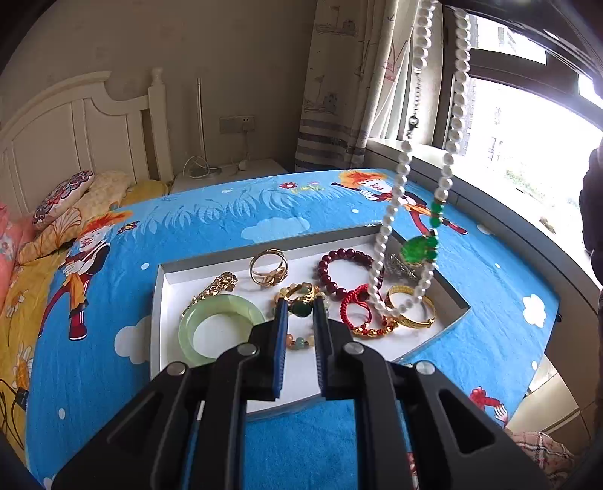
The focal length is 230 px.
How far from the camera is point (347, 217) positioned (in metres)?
0.38

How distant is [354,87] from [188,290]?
0.85 metres

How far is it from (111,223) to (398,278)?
1.655ft

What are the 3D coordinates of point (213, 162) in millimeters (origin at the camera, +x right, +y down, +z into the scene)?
(-436, -432, 1056)

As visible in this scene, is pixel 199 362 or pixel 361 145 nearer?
pixel 199 362

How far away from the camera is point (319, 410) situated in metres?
0.14

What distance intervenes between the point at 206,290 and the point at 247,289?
0.143ft

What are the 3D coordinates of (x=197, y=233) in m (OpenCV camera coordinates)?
(-0.154, -0.021, 0.323)

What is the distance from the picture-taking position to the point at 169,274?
22.9 cm

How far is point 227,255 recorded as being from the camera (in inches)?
9.77

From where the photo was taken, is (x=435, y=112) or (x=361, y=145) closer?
(x=361, y=145)

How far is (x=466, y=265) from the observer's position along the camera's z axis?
0.950 ft

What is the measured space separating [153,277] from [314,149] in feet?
2.69

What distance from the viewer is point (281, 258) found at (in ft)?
0.90

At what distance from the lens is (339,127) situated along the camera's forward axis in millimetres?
827

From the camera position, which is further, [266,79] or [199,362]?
[266,79]

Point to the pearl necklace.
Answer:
(401, 180)

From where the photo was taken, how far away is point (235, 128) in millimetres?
1008
